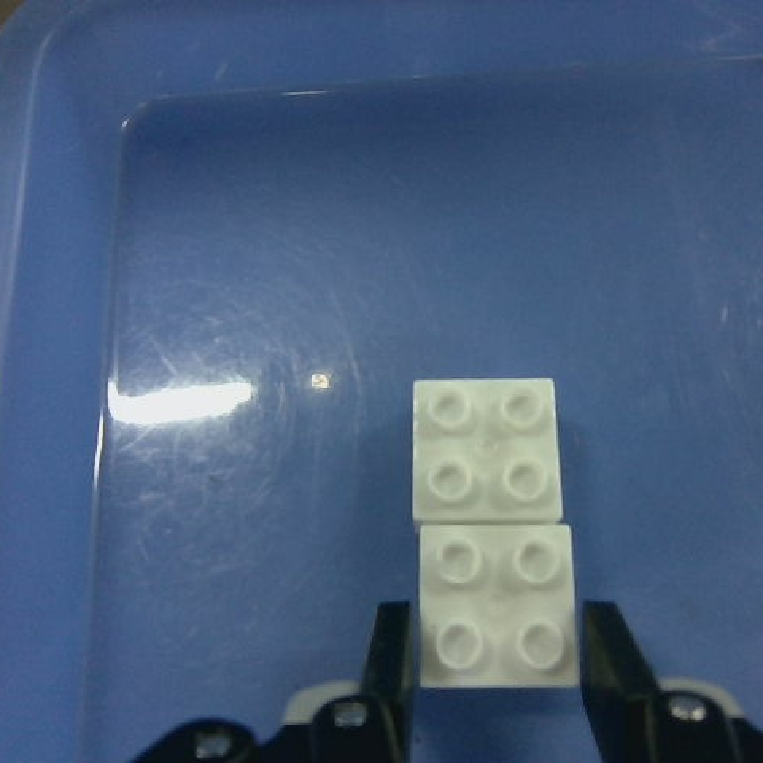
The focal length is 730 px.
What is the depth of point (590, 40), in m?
0.22
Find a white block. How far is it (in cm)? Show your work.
Location: (487, 479)
Opposite edges: (414, 450), (558, 450)
Size in the image = 558 − 414 = 144 px
Physical size ≈ 3.2 cm
Distance from the camera = focal length × physical size / size in the image = 730 × 3.2 / 144 = 16.2 cm
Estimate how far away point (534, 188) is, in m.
0.21
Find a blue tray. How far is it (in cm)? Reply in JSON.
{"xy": [250, 638], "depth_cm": 16.8}
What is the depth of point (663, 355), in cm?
19.2
